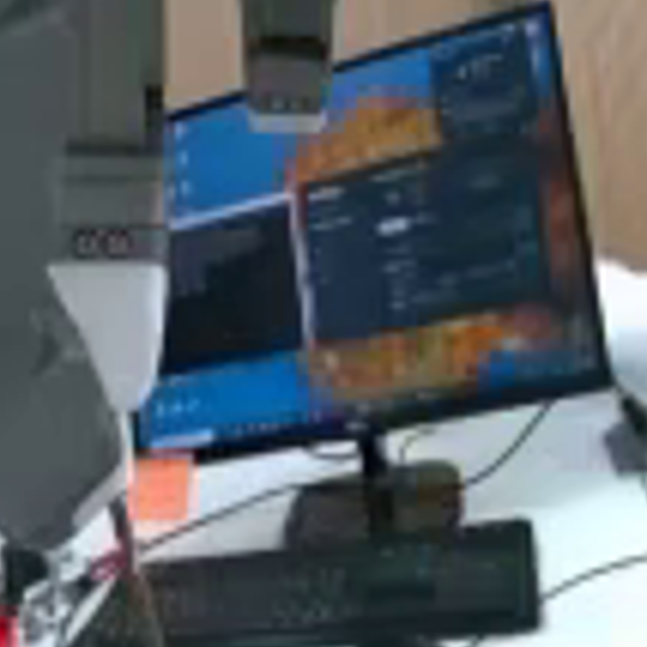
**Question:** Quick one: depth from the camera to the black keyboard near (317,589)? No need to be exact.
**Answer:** 82 centimetres

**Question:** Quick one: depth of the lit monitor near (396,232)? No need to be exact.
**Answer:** 95 centimetres

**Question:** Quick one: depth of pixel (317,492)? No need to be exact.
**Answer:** 105 centimetres

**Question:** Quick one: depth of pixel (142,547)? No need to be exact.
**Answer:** 104 centimetres

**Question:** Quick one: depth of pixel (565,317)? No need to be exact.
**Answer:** 92 centimetres

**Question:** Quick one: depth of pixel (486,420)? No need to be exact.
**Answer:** 120 centimetres

